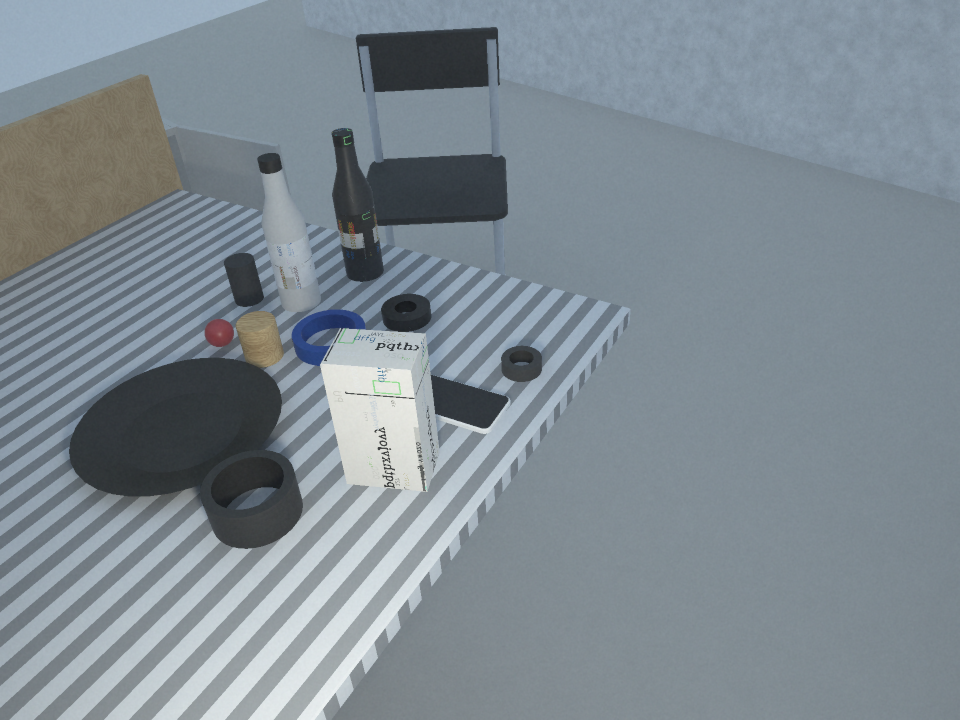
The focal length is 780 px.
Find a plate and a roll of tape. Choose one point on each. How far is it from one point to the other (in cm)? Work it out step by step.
Plate: at (174, 426), depth ≈ 97.3 cm
Roll of tape: at (243, 480), depth ≈ 87.3 cm
Offset in the image plane ≈ 12.7 cm
Depth offset = 97.3 − 87.3 = 10.0 cm
Total distance = √(offset in the image plane² + depth offset²) = √(12.7² + 10.0²) = 16.2 cm
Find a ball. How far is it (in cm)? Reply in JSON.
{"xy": [219, 332], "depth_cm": 108.4}
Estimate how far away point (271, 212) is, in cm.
108.1
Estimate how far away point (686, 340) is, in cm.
245.6
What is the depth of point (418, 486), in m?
0.865
